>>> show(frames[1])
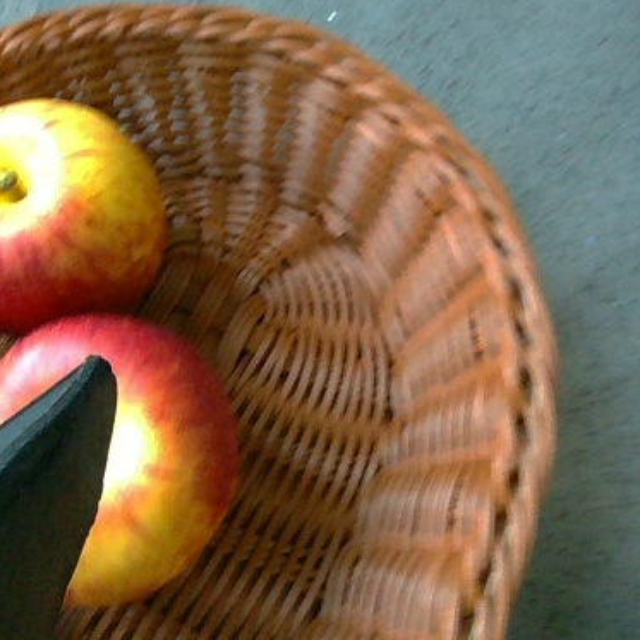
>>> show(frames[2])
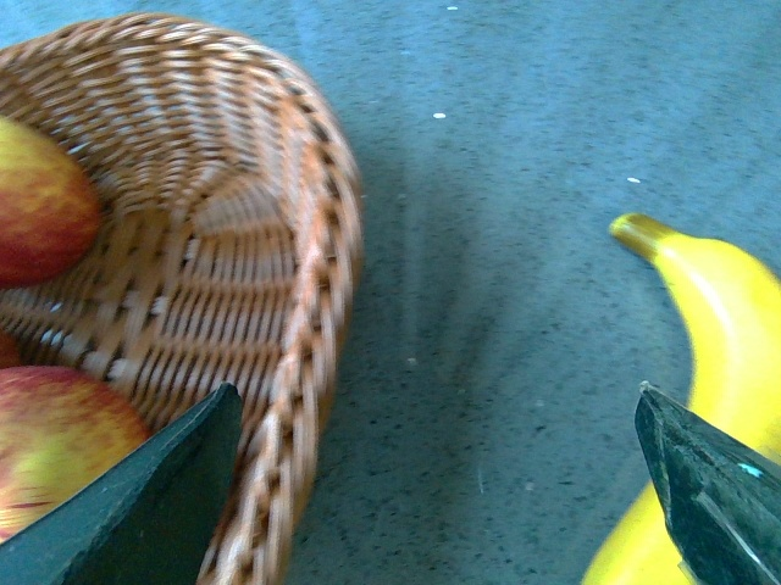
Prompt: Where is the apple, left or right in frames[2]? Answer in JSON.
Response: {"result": "left"}

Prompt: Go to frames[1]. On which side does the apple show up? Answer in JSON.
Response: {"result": "left"}

